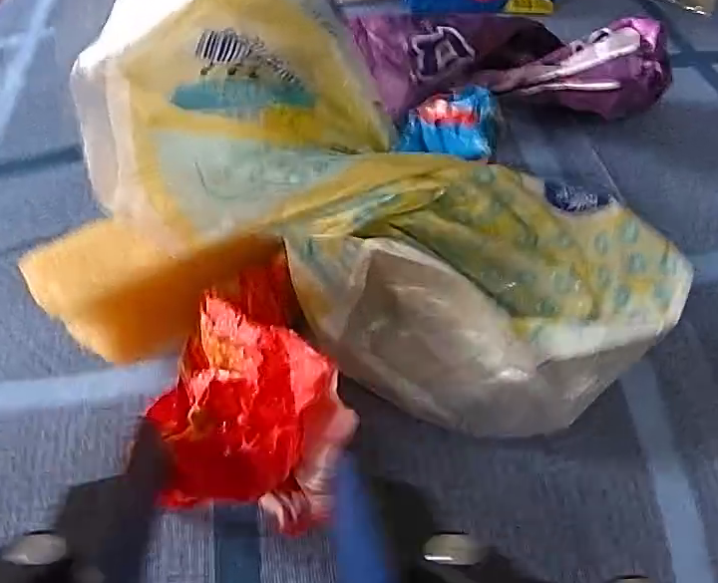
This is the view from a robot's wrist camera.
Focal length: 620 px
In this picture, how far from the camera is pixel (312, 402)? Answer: 107 mm
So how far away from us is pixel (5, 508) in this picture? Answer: 130 mm
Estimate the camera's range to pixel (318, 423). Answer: 109 mm
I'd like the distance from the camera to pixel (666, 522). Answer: 128 mm
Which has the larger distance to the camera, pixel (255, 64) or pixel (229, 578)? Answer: pixel (229, 578)
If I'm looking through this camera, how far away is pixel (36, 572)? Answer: 64 mm
